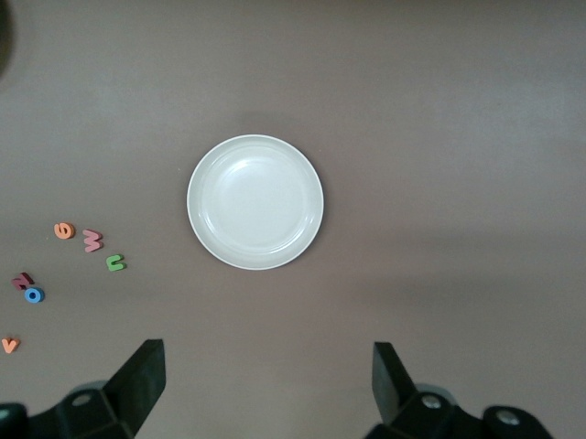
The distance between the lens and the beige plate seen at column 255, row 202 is 54 cm.
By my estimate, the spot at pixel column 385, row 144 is 53 cm from the camera.
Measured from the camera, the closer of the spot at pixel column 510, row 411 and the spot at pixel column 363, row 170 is the spot at pixel column 510, row 411.
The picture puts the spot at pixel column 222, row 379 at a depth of 59 cm.
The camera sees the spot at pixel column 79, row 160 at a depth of 53 cm.
